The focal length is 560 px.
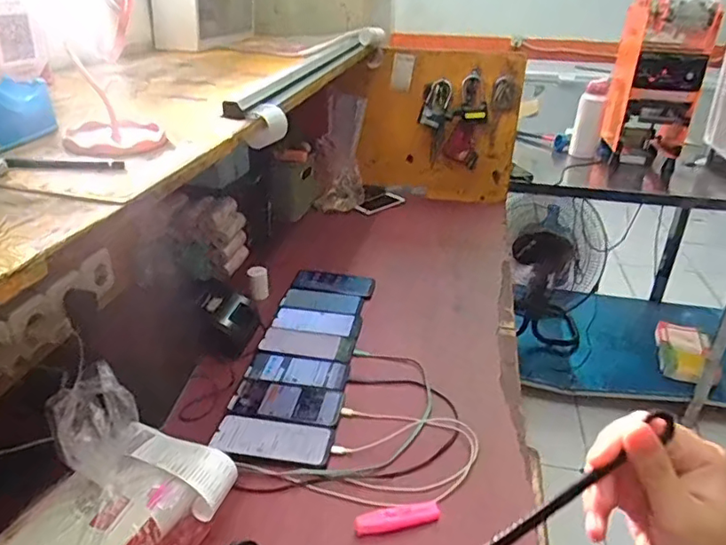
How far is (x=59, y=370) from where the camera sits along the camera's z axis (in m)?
0.77

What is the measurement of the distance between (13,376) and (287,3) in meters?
1.26

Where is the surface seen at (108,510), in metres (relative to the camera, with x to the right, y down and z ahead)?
(-0.247, 0.232, 0.544)

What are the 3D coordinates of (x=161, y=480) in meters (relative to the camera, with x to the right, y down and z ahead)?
(-0.206, 0.213, 0.575)

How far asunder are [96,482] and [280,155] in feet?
3.34

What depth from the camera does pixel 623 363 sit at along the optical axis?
2.05 m

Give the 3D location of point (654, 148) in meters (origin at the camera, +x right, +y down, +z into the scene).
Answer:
(1.063, -0.451, 2.042)

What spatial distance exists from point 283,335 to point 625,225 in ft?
5.85

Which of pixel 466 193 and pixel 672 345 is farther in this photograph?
pixel 672 345

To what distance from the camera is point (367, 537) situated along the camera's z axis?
0.67 metres

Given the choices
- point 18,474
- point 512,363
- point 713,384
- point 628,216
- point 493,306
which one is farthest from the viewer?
point 628,216

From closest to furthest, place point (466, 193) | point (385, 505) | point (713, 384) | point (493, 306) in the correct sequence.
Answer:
point (385, 505) < point (493, 306) < point (466, 193) < point (713, 384)

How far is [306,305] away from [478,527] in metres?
0.58

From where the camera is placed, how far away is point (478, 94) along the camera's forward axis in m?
1.54

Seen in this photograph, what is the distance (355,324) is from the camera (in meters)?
1.09

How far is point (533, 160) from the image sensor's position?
83.11 inches

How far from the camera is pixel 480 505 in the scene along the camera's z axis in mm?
707

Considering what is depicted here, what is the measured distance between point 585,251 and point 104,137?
2135mm

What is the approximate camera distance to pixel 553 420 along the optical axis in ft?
6.47

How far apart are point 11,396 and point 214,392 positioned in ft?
0.87

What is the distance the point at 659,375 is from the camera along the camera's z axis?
6.643 ft

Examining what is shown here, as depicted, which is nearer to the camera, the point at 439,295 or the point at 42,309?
the point at 42,309

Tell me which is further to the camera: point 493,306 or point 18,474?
point 493,306
